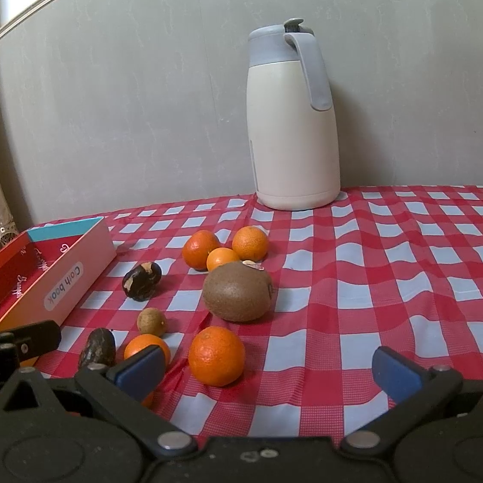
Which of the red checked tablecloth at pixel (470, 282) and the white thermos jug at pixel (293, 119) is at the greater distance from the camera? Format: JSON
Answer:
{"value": "white thermos jug"}
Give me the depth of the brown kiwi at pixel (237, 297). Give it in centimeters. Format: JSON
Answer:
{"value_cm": 24.1}
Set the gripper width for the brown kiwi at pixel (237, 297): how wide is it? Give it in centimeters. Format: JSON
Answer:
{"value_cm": 5.8}
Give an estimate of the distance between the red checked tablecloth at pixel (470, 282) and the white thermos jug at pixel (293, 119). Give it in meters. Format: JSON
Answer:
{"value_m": 0.288}
